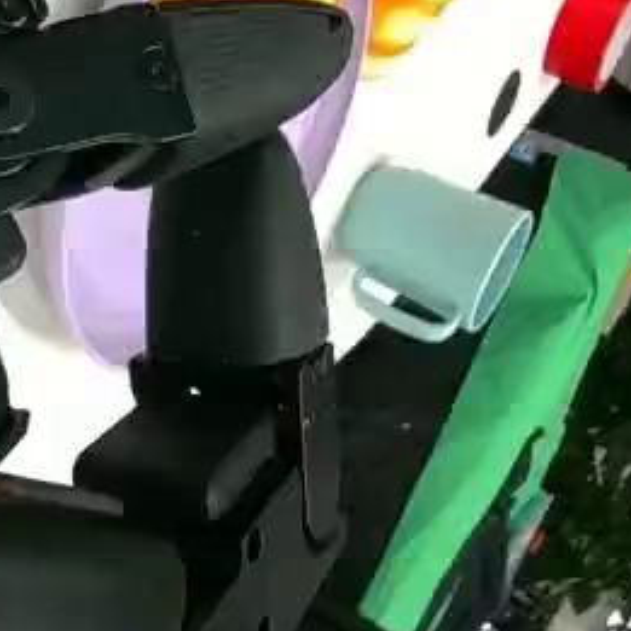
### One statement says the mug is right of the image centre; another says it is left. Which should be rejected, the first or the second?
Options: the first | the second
the second

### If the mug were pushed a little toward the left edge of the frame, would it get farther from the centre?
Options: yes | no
no

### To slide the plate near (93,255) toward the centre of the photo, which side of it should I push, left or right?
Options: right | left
left

